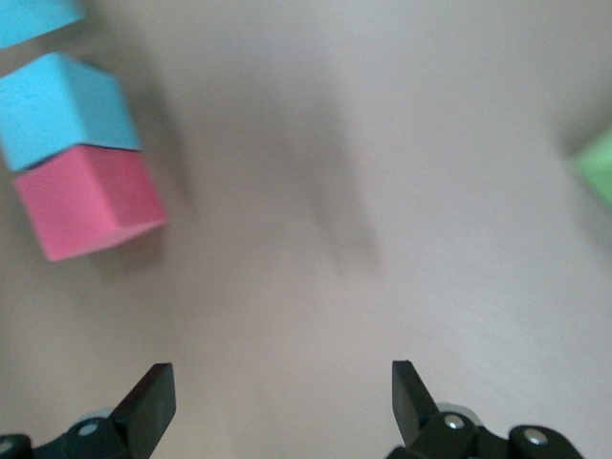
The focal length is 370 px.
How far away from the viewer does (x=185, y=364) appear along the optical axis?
0.302m

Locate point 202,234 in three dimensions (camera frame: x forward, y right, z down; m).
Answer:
(0.287, -0.082, 0.003)

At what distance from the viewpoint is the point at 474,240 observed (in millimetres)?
252

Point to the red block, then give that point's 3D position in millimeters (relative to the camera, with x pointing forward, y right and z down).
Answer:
[91, 201], at (239, -141, -19)

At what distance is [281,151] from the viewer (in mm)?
269

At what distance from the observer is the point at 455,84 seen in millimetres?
244

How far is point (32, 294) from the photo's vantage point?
32.1 cm

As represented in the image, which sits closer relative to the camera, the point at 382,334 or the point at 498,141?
the point at 498,141

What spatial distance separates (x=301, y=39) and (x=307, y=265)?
0.161 metres

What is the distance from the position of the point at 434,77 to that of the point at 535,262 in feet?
0.463

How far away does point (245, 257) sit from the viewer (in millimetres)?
282

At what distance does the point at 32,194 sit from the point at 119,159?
59mm

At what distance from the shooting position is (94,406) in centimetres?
32.2

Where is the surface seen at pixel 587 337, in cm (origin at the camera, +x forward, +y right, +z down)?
(24.6, 18.7, 7.1)

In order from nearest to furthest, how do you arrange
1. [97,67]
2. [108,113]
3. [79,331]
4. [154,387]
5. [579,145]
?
[154,387] → [579,145] → [108,113] → [97,67] → [79,331]

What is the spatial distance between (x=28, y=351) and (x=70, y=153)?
0.206 metres

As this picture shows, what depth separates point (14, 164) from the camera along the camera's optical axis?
24.8 centimetres

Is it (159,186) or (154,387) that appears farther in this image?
(159,186)
